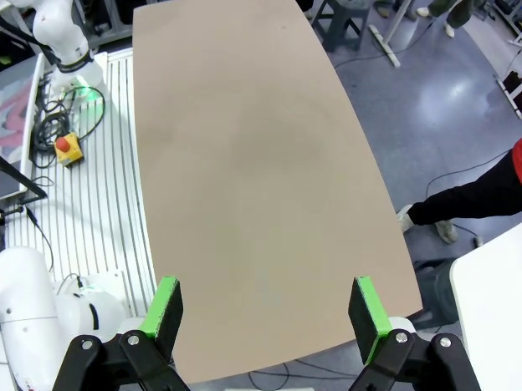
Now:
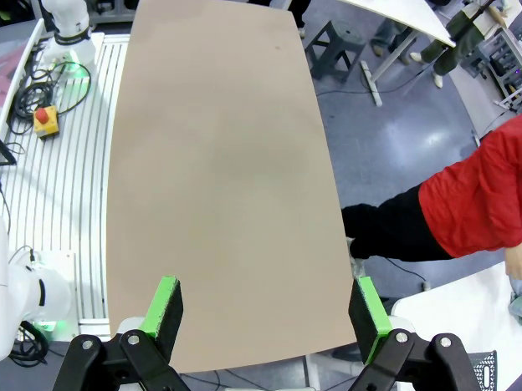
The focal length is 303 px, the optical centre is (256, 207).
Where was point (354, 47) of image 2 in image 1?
[358, 13]
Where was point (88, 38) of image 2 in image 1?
[91, 61]
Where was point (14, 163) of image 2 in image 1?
[45, 196]
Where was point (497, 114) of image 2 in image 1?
[514, 54]
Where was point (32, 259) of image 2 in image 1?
[80, 285]
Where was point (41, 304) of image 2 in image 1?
[95, 328]
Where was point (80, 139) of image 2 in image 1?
[106, 158]
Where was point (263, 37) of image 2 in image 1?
[265, 20]
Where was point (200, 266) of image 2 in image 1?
[250, 260]
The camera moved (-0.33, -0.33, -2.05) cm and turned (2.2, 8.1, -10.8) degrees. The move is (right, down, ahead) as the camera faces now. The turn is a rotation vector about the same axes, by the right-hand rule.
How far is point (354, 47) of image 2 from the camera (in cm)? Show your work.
Same point in image 1: (358, 13)
Lens distortion: too large to triangulate
Depth: about 190.6 cm
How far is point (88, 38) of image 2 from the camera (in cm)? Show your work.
Same point in image 1: (91, 61)
Lens distortion: too large to triangulate
Depth: about 79.0 cm
